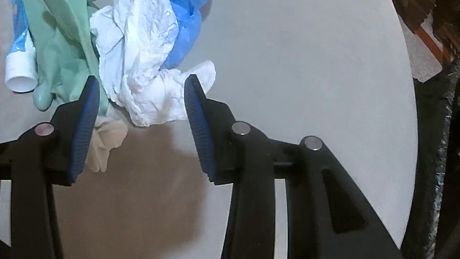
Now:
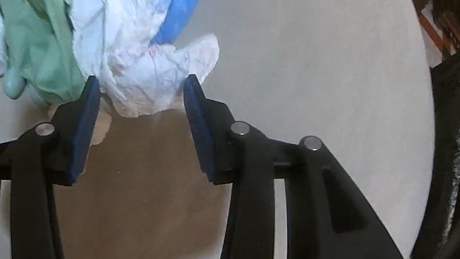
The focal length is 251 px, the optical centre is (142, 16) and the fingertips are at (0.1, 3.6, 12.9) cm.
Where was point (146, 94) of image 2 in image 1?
[157, 108]
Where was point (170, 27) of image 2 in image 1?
[176, 54]
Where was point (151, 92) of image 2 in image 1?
[161, 106]
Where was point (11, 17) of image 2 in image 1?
[42, 42]
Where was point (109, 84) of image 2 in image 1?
[127, 100]
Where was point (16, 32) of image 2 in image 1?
[48, 55]
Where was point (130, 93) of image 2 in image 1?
[145, 107]
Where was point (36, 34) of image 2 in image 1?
[65, 57]
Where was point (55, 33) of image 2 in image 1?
[86, 59]
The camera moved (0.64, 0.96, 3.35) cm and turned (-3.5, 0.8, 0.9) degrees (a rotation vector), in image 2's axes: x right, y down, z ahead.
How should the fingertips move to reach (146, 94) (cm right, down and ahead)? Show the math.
Match in image 1: (157, 108)
Lens distortion: small
Without the rotation = (157, 108) rotated by (3.5, -0.8, -0.9) degrees = (155, 91)
Shift in x = 155 - 146 = 9 px, too small to triangulate
Estimated depth ≈ 12.3 cm
Right of the camera ≈ 0.2 cm
Down from the camera ≈ 4.0 cm
Offset = (right, down, depth) - fingertips = (0.2, 4.0, 12.3) - (0.1, 3.6, 12.9) = (0.1, 0.4, -0.6) cm
Between the fingers? yes
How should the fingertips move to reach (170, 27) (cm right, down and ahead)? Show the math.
Match in image 1: (176, 54)
Lens distortion: small
Without the rotation = (176, 54) rotated by (3.5, -0.8, -0.9) degrees = (173, 38)
Shift in y = 38 - 27 = 11 px
Pixels from centre = 38 - 16 = 22 px
Depth = (focal length · move down - pixels from centre · move ahead) / shift = (251 · 0.96 - 22 · 3.35) / 11 = (240.96 - 73.7) / 11 = 167.26 / 11 = 15.2 cm
Right of the camera = (x - centre x) · depth / focal length = (170 - 142) · 15.2 / 251 = 1.7 cm
Down from the camera = (y - centre y) · depth / focal length = (27 - 16) · 15.2 / 251 = 0.7 cm
Offset = (right, down, depth) - fingertips = (1.7, 0.7, 15.2) - (0.1, 3.6, 12.9) = (1.6, -2.9, 2.3) cm
Between the fingers? no
